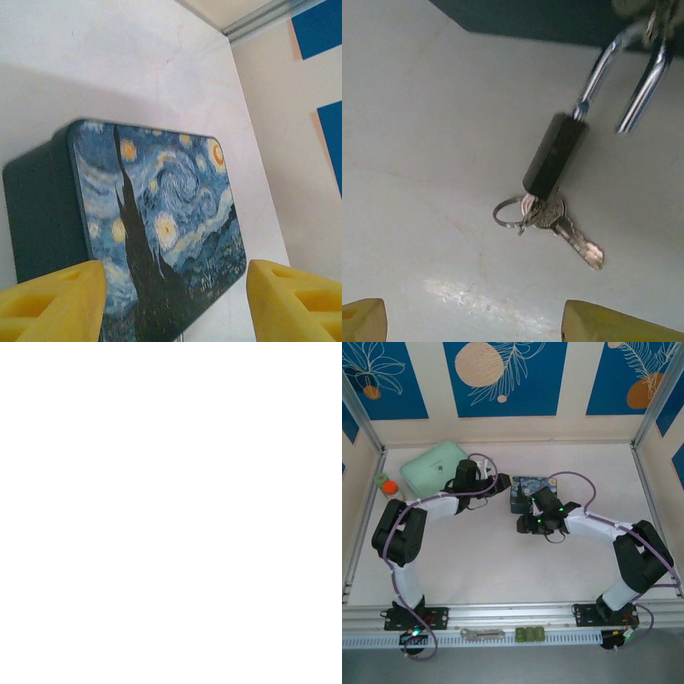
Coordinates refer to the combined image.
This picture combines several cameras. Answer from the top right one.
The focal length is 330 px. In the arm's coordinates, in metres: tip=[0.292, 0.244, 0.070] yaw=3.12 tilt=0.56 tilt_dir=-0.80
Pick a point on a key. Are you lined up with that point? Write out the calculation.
Key: at (571, 232)
Spot straight below the gripper: (527, 264)
Offset right in the picture ≈ 0.019 m
Offset up in the picture ≈ 0.016 m
Picture right, in the arm's axes = (cos(yaw), sin(yaw)) = (cos(3.12), sin(3.12)) = (-1.000, 0.022)
Picture up, in the arm's axes = (-sin(yaw), cos(yaw)) = (-0.022, -1.000)
Move = offset right · picture right + offset up · picture up = 0.019 · (-1.000, 0.022) + 0.016 · (-0.022, -1.000) = (-0.019, -0.016) m
Target = tip + move = (0.292, 0.244) + (-0.019, -0.016) = (0.273, 0.228) m
Distance to move = √((-0.019)² + (-0.016)²) = 0.025 m
Lined up (within 0.02 m)? 0.025 ≥ 0.02, so no
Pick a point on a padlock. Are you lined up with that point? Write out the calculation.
Padlock: at (555, 159)
Spot straight below the gripper: (527, 264)
Offset right in the picture ≈ 0.016 m
Offset up in the picture ≈ 0.045 m
Picture right, in the arm's axes = (cos(yaw), sin(yaw)) = (cos(3.12), sin(3.12)) = (-1.000, 0.022)
Picture up, in the arm's axes = (-sin(yaw), cos(yaw)) = (-0.022, -1.000)
Move = offset right · picture right + offset up · picture up = 0.016 · (-1.000, 0.022) + 0.045 · (-0.022, -1.000) = (-0.017, -0.045) m
Target = tip + move = (0.292, 0.244) + (-0.017, -0.045) = (0.275, 0.199) m
Distance to move = √((-0.017)² + (-0.045)²) = 0.048 m
Lined up (within 0.02 m)? 0.048 ≥ 0.02, so no
